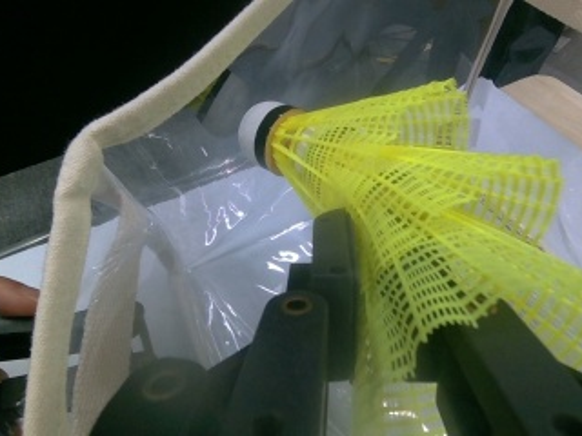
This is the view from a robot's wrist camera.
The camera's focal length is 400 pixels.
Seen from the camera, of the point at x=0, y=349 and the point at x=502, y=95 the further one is the point at x=502, y=95.
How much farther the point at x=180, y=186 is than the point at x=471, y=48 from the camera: 10.9 cm.
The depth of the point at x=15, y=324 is 14.9 cm.
